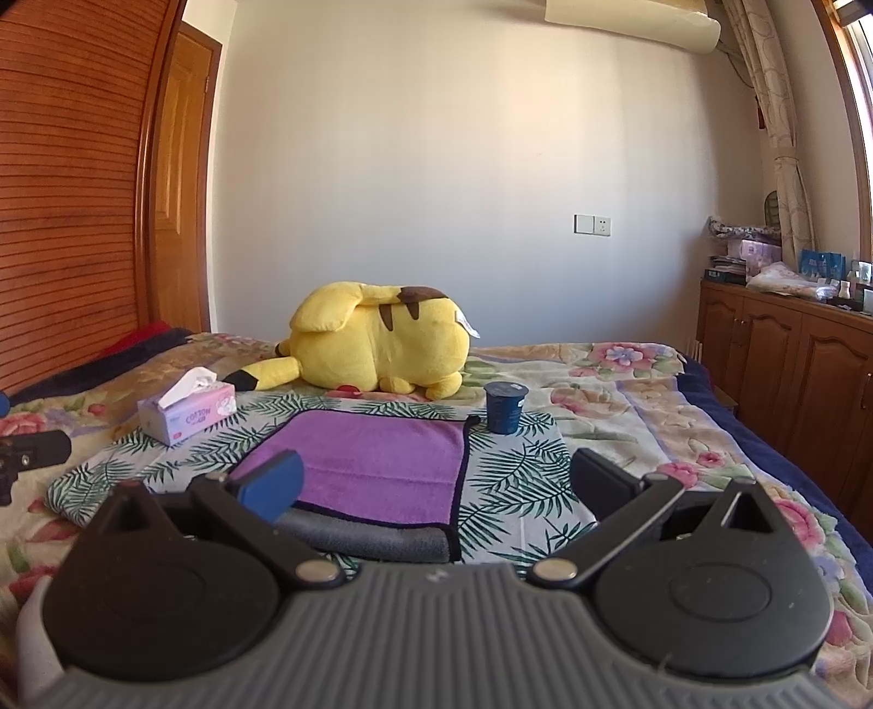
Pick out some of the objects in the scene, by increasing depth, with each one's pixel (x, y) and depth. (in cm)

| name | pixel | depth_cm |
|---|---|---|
| leaf print cloth | [516, 503] | 43.4 |
| purple towel | [388, 470] | 48.7 |
| pink tissue box | [172, 425] | 49.5 |
| dark blue cup | [504, 399] | 59.2 |
| yellow plush toy | [365, 337] | 81.6 |
| wooden door | [763, 366] | 113.5 |
| wooden door | [719, 312] | 147.5 |
| white wall socket | [602, 225] | 165.5 |
| wooden door | [179, 290] | 168.9 |

